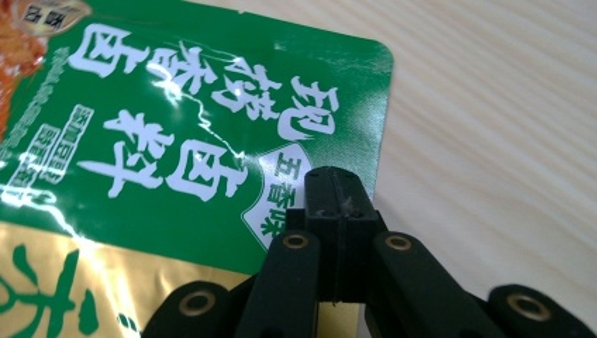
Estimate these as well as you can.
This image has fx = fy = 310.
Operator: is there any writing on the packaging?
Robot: Yes, there are large Chinese characters printed on it.
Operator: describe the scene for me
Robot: A shiny green and gold food packet with white Chinese lettering lies on a pale wood-grain surface. The black gripper reaches in from the bottom of the frame, with its tip over the packet near a white badge. Part of a food picture shows on the packet at the left edge.
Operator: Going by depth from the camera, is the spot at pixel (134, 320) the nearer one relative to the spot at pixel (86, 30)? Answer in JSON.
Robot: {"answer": true}
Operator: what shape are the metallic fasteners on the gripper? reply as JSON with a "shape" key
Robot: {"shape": "round"}
